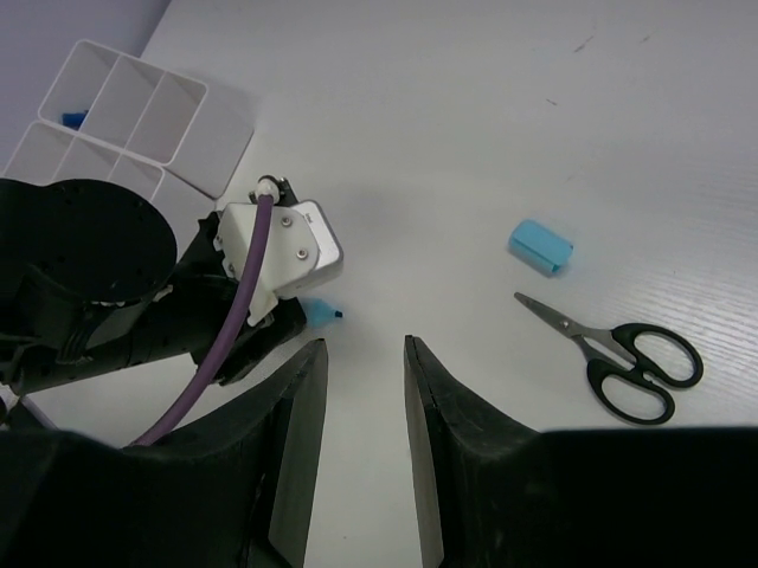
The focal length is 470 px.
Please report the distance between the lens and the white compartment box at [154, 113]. 18.4 inches
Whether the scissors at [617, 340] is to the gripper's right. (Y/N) Y
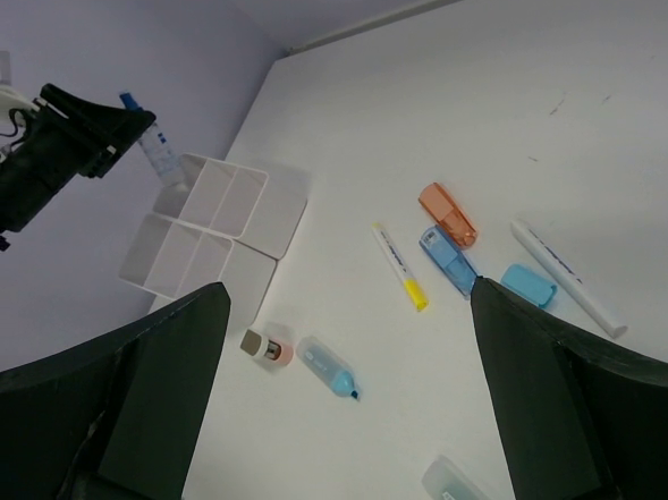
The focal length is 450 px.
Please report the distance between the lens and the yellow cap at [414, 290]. 16.4 inches
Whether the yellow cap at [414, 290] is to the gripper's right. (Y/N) Y
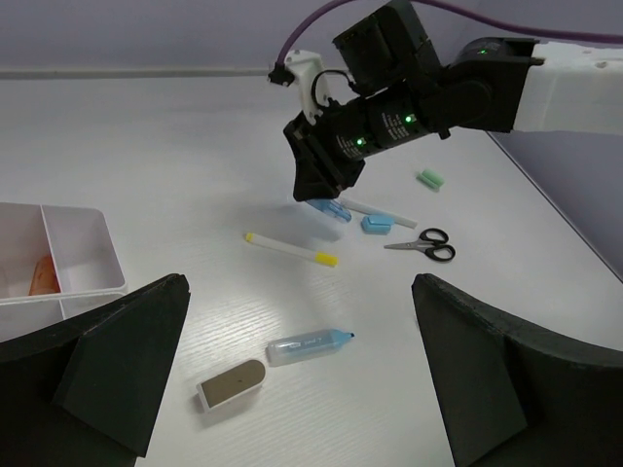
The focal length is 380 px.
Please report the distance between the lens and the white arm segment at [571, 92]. 11.1 inches
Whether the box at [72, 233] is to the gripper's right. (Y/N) N
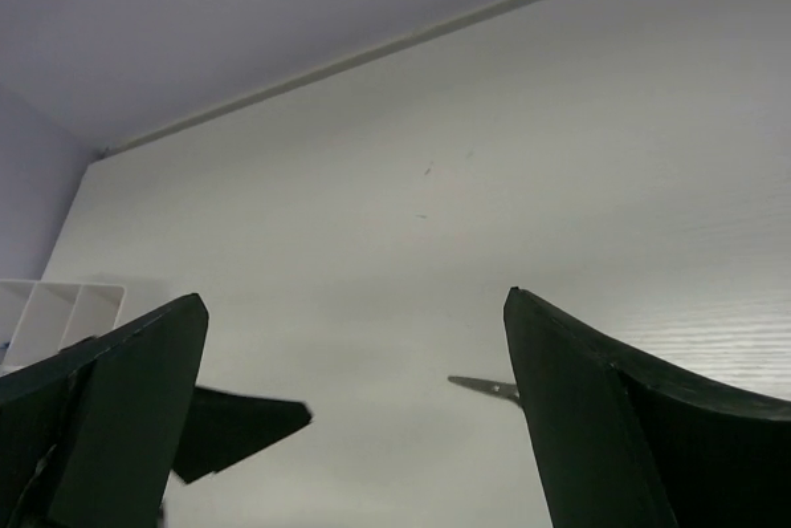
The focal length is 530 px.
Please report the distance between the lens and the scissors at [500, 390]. 15.0 inches
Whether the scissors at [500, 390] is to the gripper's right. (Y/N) Y
